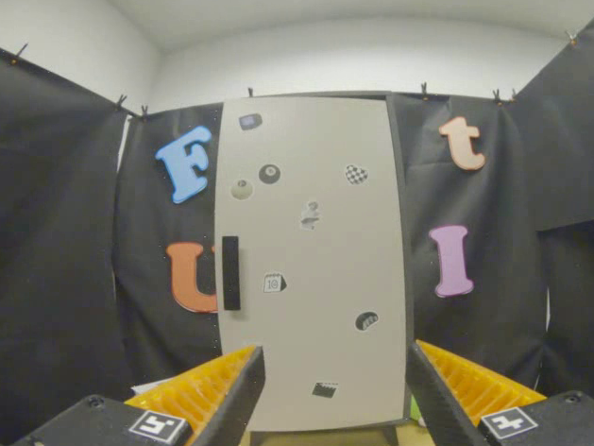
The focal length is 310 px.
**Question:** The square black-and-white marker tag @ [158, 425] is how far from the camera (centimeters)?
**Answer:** 7 centimeters.

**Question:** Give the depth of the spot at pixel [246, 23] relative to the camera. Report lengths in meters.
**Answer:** 2.01 meters.

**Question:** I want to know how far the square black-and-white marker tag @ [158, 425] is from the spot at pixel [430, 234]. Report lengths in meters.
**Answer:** 1.19 meters.

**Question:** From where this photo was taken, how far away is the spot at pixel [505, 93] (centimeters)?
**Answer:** 117 centimeters.

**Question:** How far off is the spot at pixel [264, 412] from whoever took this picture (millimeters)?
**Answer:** 528 millimeters.

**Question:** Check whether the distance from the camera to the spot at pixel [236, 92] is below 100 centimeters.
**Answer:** No.

